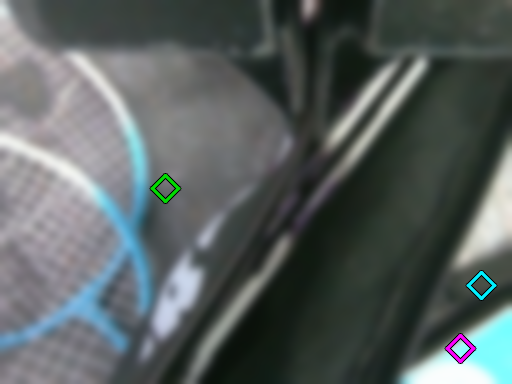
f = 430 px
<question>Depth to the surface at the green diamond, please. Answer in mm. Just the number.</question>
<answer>298</answer>
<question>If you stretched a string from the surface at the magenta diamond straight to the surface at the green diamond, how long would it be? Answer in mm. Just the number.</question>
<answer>226</answer>
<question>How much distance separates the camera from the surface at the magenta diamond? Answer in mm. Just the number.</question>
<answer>275</answer>
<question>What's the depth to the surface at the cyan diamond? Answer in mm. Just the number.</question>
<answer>297</answer>
